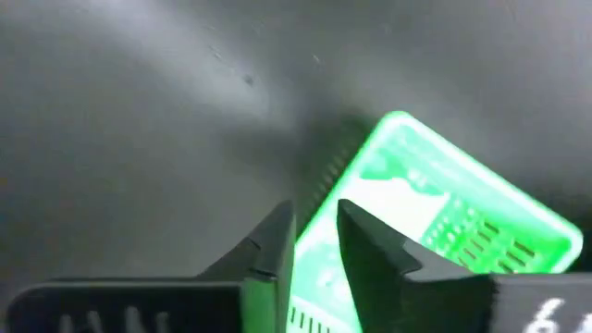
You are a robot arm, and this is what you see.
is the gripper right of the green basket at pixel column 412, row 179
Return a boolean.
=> False
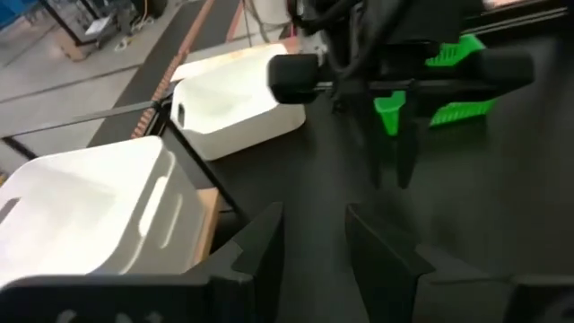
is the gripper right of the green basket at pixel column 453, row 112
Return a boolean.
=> False
